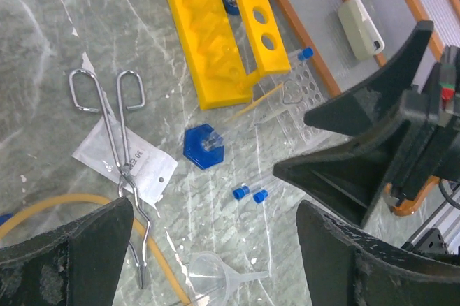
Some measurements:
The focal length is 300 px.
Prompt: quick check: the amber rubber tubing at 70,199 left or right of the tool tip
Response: Left.

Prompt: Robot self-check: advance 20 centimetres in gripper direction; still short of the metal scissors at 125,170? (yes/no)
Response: No.

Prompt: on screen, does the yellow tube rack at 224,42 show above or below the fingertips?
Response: Above.

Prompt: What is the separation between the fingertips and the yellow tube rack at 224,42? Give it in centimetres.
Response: 30.3 centimetres.

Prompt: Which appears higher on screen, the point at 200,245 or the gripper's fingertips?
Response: The gripper's fingertips.

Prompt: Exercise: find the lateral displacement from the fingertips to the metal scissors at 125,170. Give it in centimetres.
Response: 10.0 centimetres left.

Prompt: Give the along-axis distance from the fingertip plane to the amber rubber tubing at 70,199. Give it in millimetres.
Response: 72 millimetres.

